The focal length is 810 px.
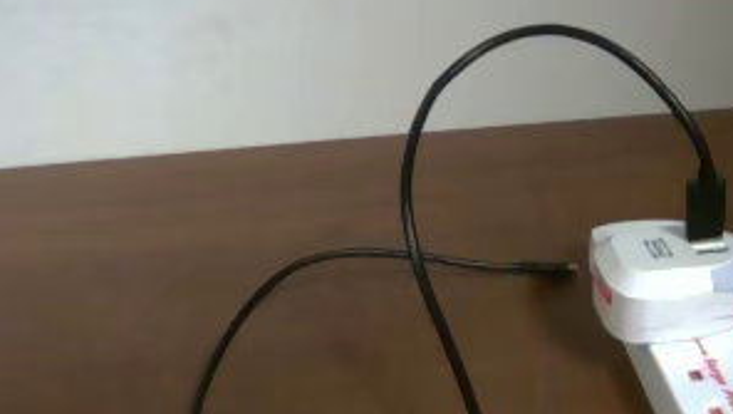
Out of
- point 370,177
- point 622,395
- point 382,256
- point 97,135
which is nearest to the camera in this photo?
point 622,395

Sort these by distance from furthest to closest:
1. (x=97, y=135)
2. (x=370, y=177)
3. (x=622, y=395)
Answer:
(x=97, y=135) → (x=370, y=177) → (x=622, y=395)

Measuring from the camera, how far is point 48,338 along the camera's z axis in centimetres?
42.6

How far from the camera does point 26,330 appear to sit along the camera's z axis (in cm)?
43.5

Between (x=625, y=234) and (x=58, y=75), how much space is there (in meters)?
0.435

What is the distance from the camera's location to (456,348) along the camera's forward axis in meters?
0.381

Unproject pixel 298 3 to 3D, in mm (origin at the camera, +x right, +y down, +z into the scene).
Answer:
(-50, -147, 586)

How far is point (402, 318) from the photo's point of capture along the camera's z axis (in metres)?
0.420

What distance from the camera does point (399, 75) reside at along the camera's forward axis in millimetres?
615

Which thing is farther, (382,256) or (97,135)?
(97,135)

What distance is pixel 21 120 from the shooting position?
61.8 centimetres

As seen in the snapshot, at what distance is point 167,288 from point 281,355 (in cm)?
10.0

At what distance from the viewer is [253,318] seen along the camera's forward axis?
430 millimetres

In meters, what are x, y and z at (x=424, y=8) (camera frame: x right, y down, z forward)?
(0.042, -0.144, 0.592)

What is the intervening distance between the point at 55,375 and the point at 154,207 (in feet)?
0.592

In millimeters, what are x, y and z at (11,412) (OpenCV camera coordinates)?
(-169, 98, 375)

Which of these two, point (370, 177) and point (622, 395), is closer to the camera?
point (622, 395)

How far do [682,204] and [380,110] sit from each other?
0.234 metres

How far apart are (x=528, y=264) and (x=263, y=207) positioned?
188mm

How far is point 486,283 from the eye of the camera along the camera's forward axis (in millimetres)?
443

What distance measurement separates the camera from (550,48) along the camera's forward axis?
611 mm

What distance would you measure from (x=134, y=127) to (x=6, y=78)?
101 mm
